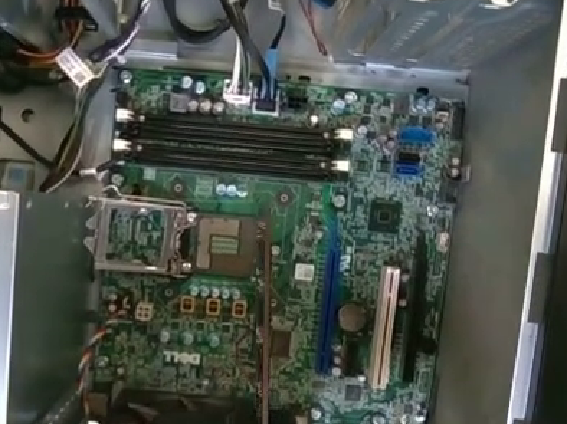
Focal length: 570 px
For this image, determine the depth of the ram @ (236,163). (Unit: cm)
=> 39.7 cm.
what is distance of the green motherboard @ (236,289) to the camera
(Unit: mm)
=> 403 mm.
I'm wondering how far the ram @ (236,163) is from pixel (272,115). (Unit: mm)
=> 41 mm.
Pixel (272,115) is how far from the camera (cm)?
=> 40.1 cm.
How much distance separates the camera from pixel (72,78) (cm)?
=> 36.4 cm.
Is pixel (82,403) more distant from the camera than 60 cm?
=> No.
